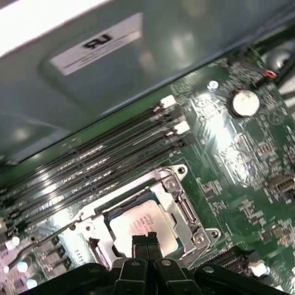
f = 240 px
What's the camera's distance to the cpu cover at (181,199)?
I'd estimate 7.2in.
how far is it the spot at (185,214) to the cpu cover at (181,199)
Around 0.4in.
Calculate the distance from the spot at (282,137) to the spot at (188,188).
Straight line: 3.3in.
Please tell me the depth of the spot at (282,137) as seen from the camera.
It's about 7.7in away.
